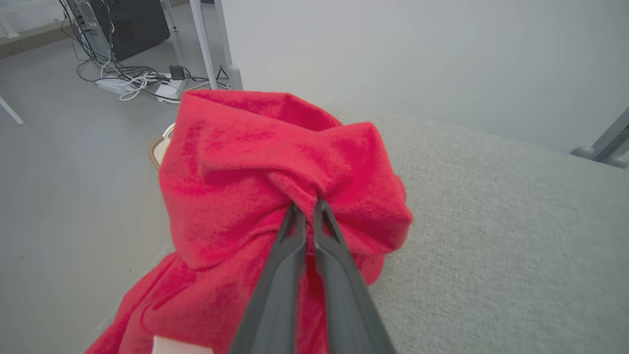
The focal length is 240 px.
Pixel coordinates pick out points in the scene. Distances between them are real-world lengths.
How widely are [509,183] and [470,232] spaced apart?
0.09 metres

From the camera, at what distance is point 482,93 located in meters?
0.54

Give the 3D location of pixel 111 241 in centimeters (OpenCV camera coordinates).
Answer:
(-52.0, 13.6, 59.9)

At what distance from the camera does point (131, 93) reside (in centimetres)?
113.9

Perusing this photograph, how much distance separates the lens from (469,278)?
0.17m

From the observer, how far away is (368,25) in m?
0.55

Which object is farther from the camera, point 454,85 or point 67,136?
point 67,136

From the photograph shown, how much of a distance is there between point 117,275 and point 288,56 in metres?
0.70

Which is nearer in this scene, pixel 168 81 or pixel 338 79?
pixel 338 79

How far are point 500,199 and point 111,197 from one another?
91.3 centimetres

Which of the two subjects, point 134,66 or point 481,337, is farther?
point 134,66

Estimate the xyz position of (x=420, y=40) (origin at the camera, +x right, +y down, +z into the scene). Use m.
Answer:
(0.234, -0.328, 0.525)

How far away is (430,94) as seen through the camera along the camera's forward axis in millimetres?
590

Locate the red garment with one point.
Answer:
(235, 196)

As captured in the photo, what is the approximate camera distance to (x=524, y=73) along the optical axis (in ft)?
1.59

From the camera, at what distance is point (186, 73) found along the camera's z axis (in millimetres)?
1343

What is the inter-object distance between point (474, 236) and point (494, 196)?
0.06 meters

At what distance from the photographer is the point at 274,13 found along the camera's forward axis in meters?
0.61
